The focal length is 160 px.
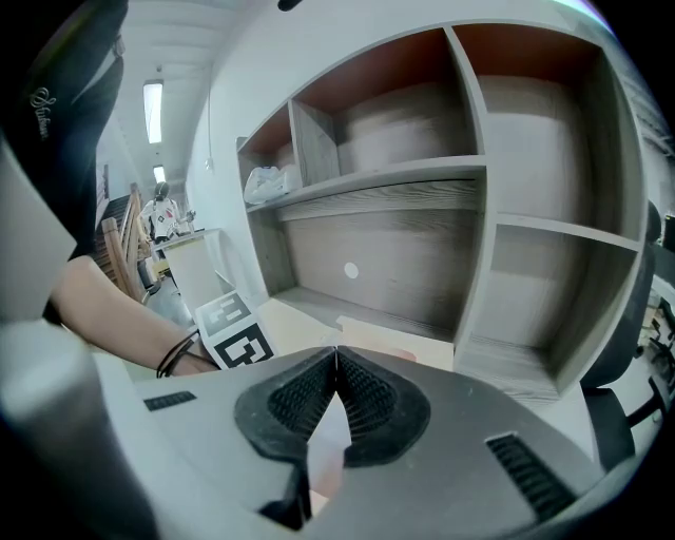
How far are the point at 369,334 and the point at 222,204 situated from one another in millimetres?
1426

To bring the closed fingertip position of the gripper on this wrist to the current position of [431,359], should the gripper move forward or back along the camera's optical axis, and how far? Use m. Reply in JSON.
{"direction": "forward", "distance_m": 0.110}

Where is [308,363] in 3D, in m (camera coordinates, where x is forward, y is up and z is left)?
(0.082, -0.054, 0.016)

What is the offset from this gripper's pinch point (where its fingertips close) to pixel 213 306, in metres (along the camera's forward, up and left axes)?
(0.046, 0.010, 0.133)

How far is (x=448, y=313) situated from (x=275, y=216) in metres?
0.626

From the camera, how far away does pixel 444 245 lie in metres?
0.282

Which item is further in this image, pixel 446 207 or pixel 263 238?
pixel 263 238

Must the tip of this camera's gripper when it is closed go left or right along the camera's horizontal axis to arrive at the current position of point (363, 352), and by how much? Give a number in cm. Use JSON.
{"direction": "right", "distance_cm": 2.4}

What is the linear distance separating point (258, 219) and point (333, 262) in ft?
1.016

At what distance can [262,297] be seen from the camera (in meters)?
0.606

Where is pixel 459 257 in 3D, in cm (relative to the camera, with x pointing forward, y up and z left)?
(27.1, 2.2, -24.3)

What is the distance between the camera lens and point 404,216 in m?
0.314

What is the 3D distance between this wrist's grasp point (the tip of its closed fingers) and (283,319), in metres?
0.379

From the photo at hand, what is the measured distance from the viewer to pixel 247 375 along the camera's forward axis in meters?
0.064

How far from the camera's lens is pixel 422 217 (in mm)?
291

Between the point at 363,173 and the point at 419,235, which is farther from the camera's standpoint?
the point at 419,235

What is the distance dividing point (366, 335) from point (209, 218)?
207.7 centimetres

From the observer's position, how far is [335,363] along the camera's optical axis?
99 millimetres

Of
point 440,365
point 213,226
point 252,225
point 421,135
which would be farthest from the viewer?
point 213,226

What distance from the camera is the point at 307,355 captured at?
3.61 inches

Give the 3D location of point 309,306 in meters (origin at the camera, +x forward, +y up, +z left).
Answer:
(0.516, -0.125, 0.090)

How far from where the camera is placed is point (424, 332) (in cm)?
34.0

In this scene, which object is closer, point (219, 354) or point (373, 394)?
point (373, 394)

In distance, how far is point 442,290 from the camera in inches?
12.37

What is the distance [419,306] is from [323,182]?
1.144 feet

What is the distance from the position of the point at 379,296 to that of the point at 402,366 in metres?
0.365

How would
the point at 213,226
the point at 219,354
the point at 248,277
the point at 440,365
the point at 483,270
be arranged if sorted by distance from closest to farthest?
the point at 219,354 → the point at 483,270 → the point at 440,365 → the point at 248,277 → the point at 213,226
